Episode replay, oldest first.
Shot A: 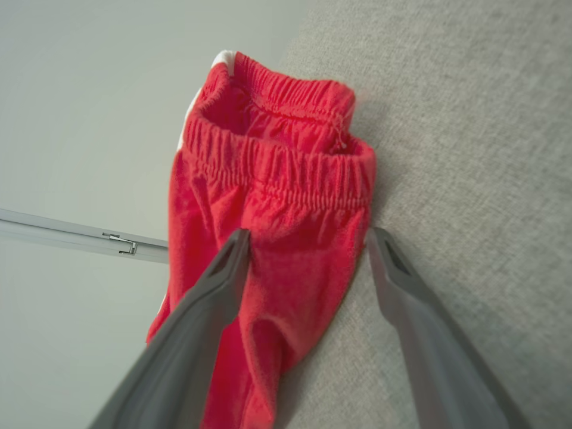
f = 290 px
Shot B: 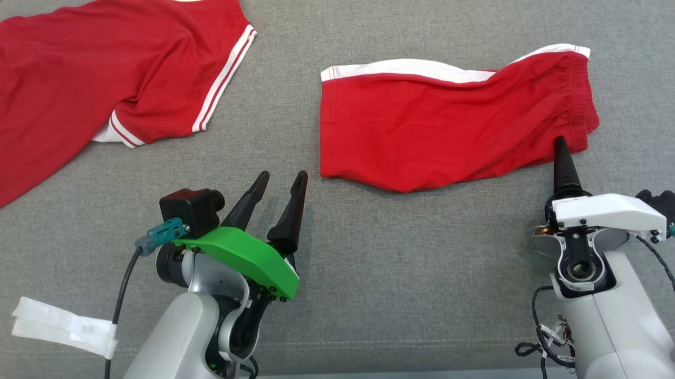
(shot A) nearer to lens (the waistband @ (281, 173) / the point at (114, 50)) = waistband @ (281, 173)
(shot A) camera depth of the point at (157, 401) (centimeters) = 6
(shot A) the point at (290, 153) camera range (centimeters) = 10
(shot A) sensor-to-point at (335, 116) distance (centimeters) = 11
